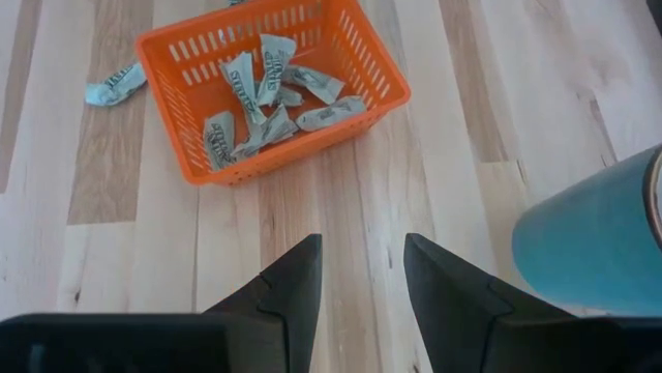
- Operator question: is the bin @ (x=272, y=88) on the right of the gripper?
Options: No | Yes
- No
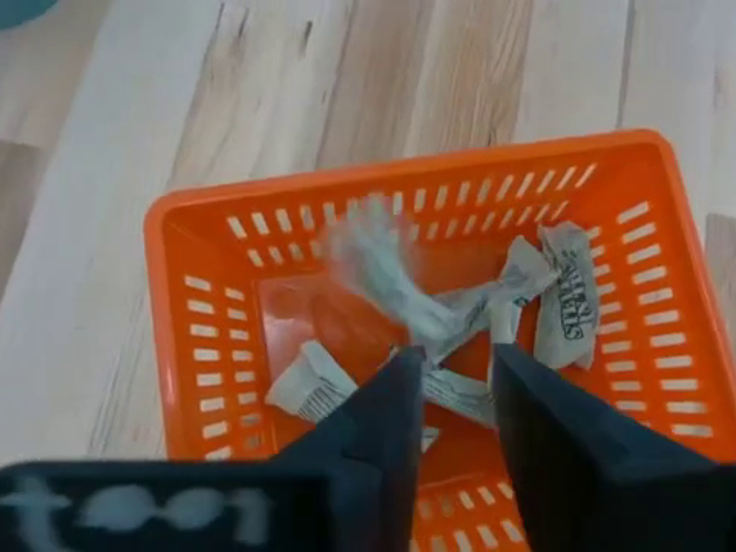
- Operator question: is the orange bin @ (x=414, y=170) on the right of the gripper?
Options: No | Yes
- No
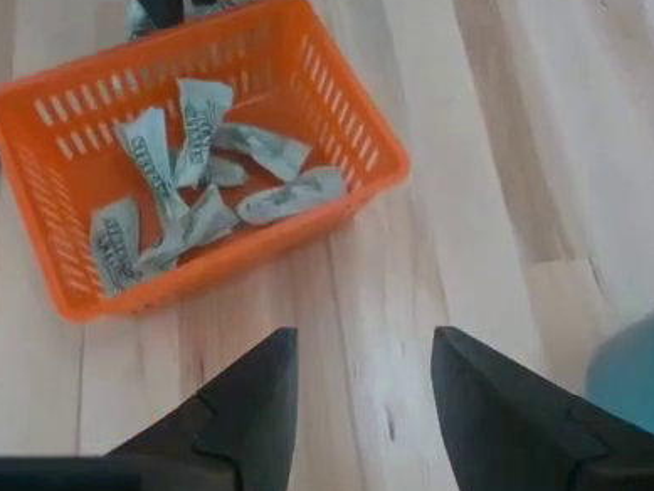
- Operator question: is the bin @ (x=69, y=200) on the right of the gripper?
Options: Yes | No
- No
